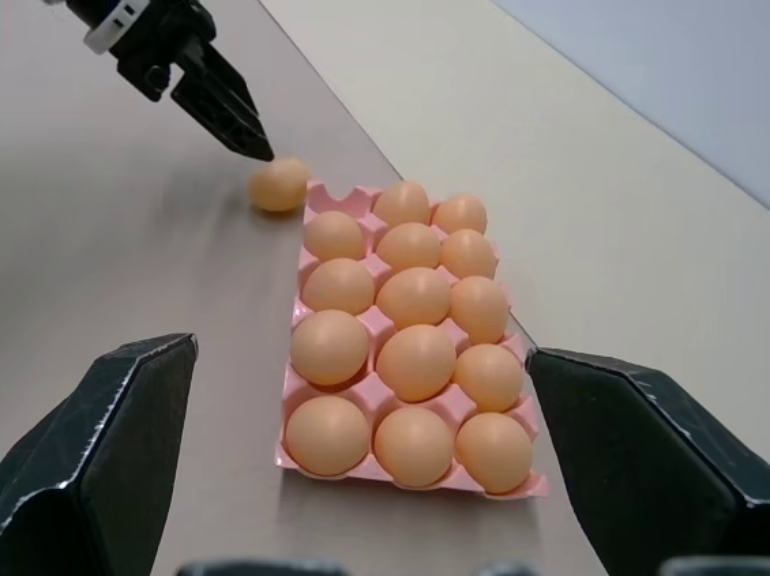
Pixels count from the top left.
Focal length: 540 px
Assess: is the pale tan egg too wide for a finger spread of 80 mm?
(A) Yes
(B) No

(B)

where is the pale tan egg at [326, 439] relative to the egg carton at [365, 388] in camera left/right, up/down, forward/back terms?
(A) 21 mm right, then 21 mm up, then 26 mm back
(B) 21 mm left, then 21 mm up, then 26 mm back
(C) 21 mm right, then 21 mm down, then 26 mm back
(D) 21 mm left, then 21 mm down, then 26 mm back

(D)

